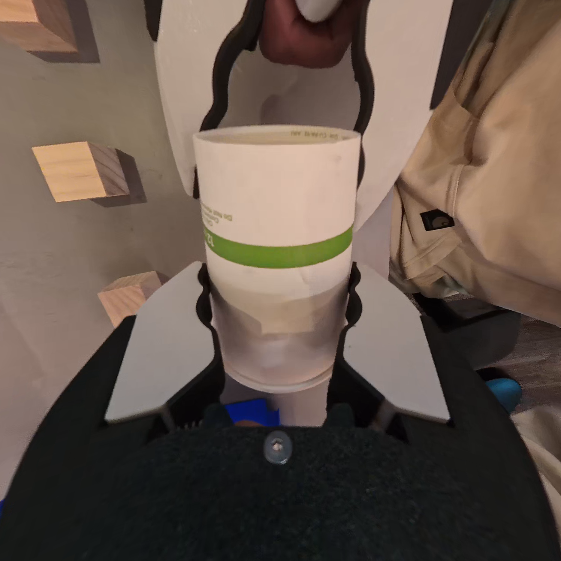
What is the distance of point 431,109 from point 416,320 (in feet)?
0.256

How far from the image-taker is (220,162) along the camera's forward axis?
75 mm

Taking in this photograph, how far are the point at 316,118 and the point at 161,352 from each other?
23.2cm

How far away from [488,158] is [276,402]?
38.3 cm

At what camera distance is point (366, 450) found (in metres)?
0.048

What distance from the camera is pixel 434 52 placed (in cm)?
8.0

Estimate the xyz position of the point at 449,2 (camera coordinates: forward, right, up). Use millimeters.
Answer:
(74, 52, 85)

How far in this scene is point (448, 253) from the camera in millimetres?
346

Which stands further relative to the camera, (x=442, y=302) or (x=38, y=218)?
(x=442, y=302)

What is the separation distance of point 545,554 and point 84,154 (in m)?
0.272

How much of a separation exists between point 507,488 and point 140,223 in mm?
278

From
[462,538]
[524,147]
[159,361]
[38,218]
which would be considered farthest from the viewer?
[524,147]

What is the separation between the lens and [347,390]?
0.071 meters

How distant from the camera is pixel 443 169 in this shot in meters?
0.286

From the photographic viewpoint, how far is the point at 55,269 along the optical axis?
0.802 feet

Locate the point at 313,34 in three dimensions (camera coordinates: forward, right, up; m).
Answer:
(0.110, 0.015, 0.112)

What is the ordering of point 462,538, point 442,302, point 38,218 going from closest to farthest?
point 462,538 → point 38,218 → point 442,302

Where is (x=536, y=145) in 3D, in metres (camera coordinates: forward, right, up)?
(0.242, 0.258, 0.136)

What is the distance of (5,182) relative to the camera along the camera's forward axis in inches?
8.39

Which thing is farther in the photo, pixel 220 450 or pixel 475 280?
pixel 475 280

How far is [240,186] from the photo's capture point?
76mm

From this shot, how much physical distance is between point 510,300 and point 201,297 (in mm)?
427
